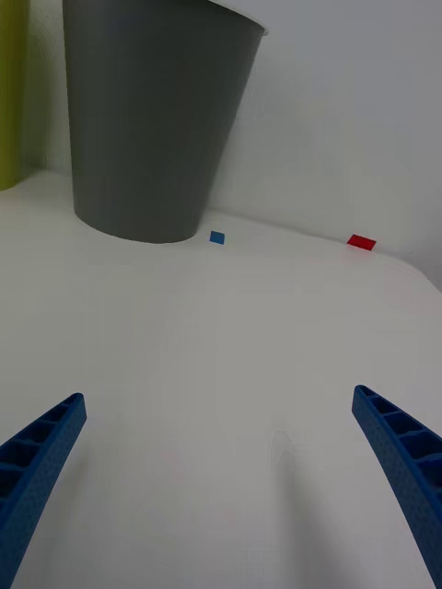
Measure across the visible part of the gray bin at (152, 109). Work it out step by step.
Physical size: about 16.6 cm
Edge pixels: (70, 121), (232, 121)
Apparent size = 232 - 70 = 162 px
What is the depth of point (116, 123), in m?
0.337
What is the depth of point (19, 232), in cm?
35.9
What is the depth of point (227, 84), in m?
0.342
